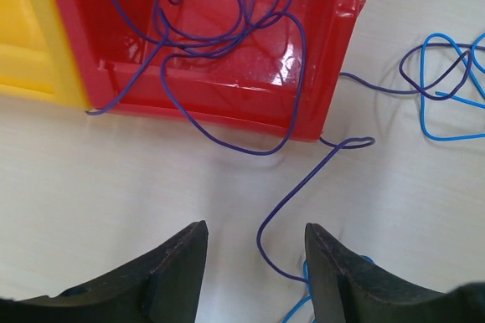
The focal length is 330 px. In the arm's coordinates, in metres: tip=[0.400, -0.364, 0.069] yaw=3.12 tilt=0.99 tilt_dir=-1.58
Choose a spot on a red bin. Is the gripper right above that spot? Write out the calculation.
Red bin: at (244, 89)
Spot straight below the gripper: (260, 227)
Gap right in the image ~ -0.004 m
Gap up in the image ~ 0.065 m
Image right, in the arm's axes = (cos(yaw), sin(yaw)) = (cos(3.12), sin(3.12)) = (-1.000, 0.022)
Image up, in the arm's axes = (-sin(yaw), cos(yaw)) = (-0.022, -1.000)
Move = gap right * image right + gap up * image up = -0.004 * (-1.000, 0.022) + 0.065 * (-0.022, -1.000) = (0.003, -0.065) m
Goal = tip + move = (0.400, -0.364) + (0.003, -0.065) = (0.403, -0.429) m
Length of the move = sqrt(0.003**2 + (-0.065)**2) = 0.065 m
Lined up (within 0.02 m)? 0.065 >= 0.02, so no
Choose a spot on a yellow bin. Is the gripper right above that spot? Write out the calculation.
Yellow bin: at (37, 69)
Spot straight below the gripper: (260, 227)
Gap right in the image ~ -0.106 m
Gap up in the image ~ 0.079 m
Image right, in the arm's axes = (cos(yaw), sin(yaw)) = (cos(3.12), sin(3.12)) = (-1.000, 0.022)
Image up, in the arm's axes = (-sin(yaw), cos(yaw)) = (-0.022, -1.000)
Move = gap right * image right + gap up * image up = -0.106 * (-1.000, 0.022) + 0.079 * (-0.022, -1.000) = (0.104, -0.081) m
Goal = tip + move = (0.400, -0.364) + (0.104, -0.081) = (0.504, -0.445) m
Length of the move = sqrt(0.104**2 + (-0.081)**2) = 0.132 m
Lined up (within 0.02 m)? 0.132 >= 0.02, so no
